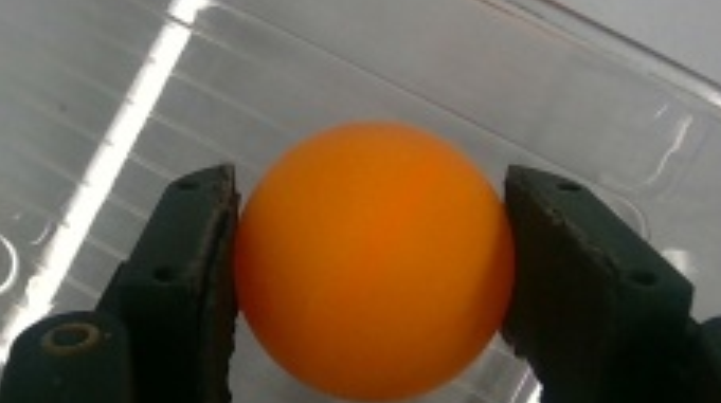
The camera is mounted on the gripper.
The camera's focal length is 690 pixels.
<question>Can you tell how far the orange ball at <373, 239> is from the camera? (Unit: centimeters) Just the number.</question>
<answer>7.6</answer>
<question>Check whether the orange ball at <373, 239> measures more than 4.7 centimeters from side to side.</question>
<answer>No</answer>
